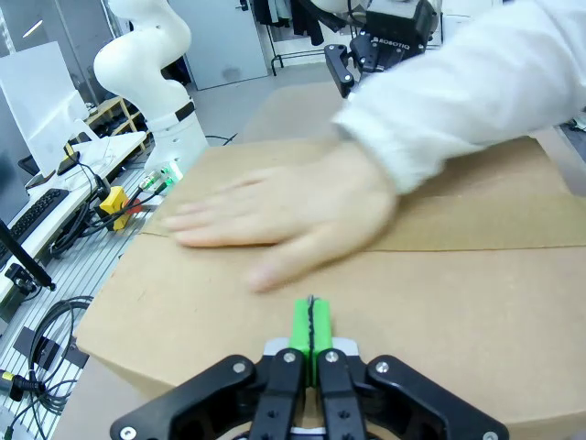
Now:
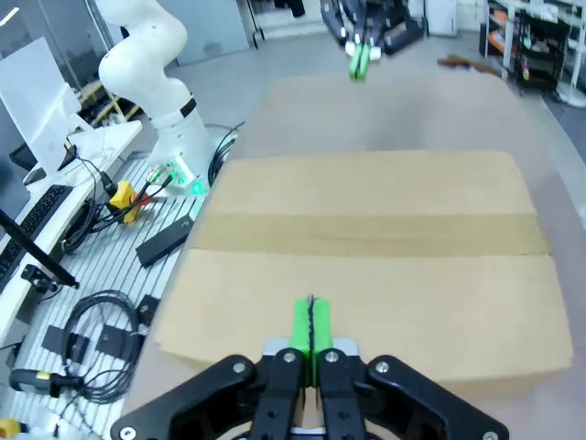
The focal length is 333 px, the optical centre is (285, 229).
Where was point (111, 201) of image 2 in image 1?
[101, 205]
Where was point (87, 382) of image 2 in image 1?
[49, 389]
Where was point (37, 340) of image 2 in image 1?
[11, 341]
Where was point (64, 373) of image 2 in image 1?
[28, 377]
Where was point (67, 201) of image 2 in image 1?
[61, 204]
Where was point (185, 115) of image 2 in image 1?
[180, 119]
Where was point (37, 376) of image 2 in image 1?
[3, 376]
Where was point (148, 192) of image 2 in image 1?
[140, 199]
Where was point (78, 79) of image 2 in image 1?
[96, 96]
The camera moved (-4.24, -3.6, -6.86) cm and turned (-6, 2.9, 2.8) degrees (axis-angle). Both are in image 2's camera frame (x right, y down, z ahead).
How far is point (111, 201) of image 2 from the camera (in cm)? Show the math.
Same point in image 1: (101, 205)
Lens distortion: too large to triangulate
Depth ≈ 70.8 cm
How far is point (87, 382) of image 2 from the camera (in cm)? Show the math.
Same point in image 1: (49, 389)
Lens distortion: too large to triangulate
Depth ≈ 49.9 cm
